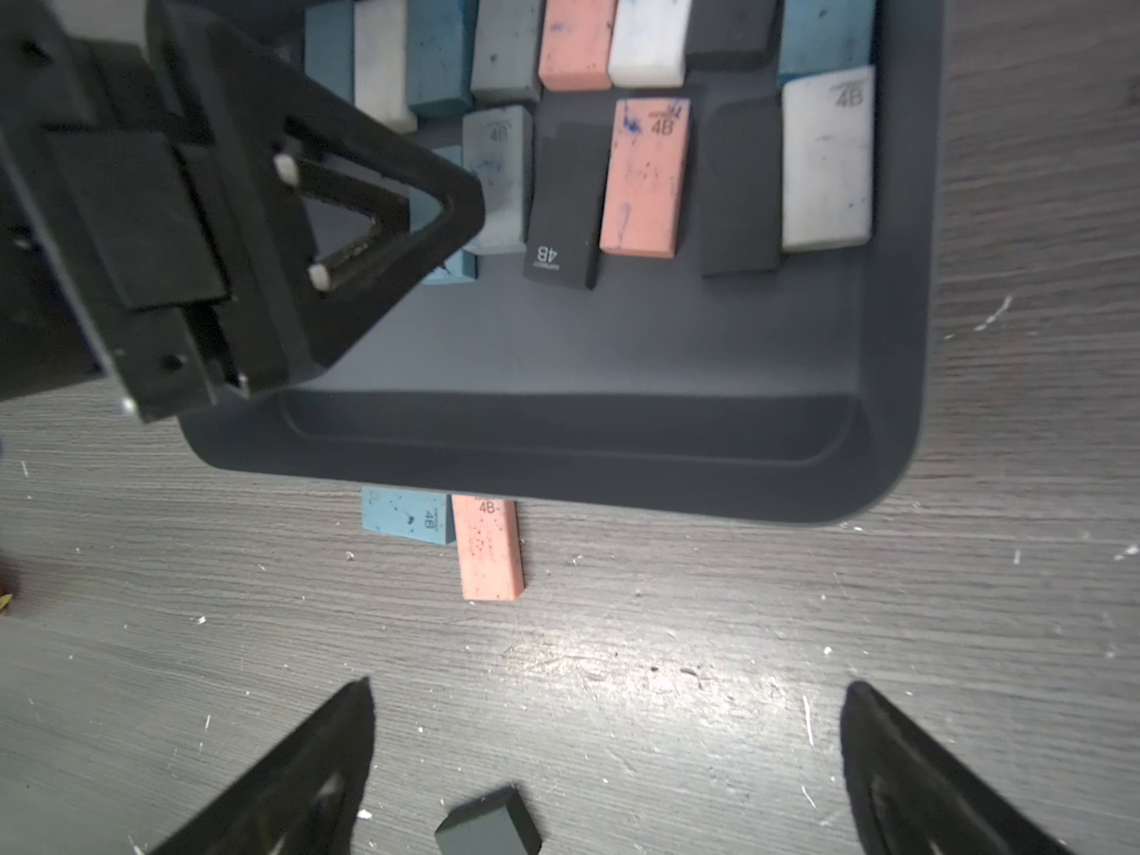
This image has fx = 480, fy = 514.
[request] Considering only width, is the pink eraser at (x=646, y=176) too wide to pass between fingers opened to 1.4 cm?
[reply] Yes.
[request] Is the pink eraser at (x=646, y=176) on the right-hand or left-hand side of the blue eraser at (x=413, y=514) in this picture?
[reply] Right.
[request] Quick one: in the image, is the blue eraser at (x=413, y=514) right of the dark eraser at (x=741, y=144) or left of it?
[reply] Left.
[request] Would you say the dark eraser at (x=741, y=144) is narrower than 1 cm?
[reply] No.
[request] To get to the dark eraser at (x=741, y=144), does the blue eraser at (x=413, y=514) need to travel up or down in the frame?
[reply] Up.
